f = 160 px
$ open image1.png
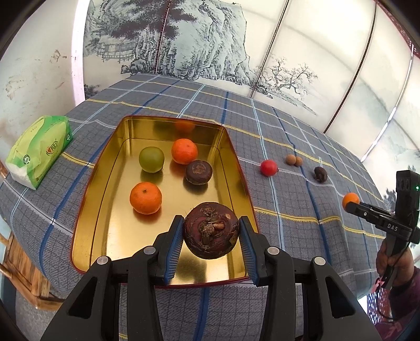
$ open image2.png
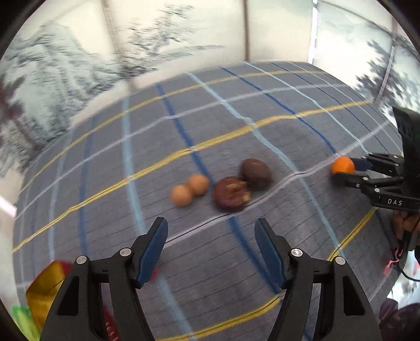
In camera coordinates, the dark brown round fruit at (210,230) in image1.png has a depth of 10.3 centimeters.
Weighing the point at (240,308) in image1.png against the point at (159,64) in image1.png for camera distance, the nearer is the point at (240,308) in image1.png.
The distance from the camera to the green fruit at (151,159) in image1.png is 20.7 centimeters.
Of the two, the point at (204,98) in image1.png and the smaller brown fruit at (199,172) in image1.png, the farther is the point at (204,98) in image1.png.
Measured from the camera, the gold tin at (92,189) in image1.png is 14.2 centimeters away.
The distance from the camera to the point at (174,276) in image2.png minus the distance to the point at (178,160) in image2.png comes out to -8.5 centimeters.
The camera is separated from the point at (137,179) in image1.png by 21.5 centimeters.
